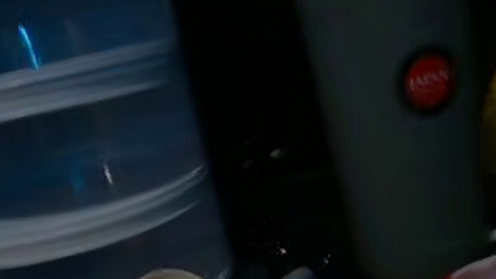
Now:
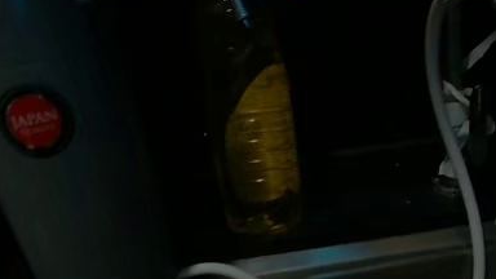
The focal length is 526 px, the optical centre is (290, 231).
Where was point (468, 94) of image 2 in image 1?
out of view
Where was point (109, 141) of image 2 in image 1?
[473, 102]
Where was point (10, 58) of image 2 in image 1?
[417, 21]
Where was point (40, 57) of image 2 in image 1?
[441, 19]
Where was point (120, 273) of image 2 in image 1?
[463, 233]
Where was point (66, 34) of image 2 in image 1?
out of view
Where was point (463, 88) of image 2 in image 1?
out of view
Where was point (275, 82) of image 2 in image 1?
out of view
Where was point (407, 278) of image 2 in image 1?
out of view
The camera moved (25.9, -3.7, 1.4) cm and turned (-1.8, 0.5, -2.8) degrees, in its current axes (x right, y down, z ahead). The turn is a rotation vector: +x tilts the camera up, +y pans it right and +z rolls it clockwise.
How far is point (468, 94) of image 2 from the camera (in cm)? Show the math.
In image 1: out of view, so can't triangulate
Estimated depth ≈ 51.1 cm
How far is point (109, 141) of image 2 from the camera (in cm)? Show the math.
In image 1: (473, 102)
Lens distortion: small
Corrected for the turn = (473, 102) rotated by (1.8, -0.5, 2.8) degrees = (476, 94)
Parallax in x = 476 − 109 = 367 px
Pixels from centre = 476 − 290 = 186 px
Depth = (focal length × move right − pixels from centre × move ahead) ÷ parallax = (526 × 25.9 − 186 × 1.4) ÷ 367 = (13623.4 − 260.4) ÷ 367 = 13363 ÷ 367 = 36.4 cm
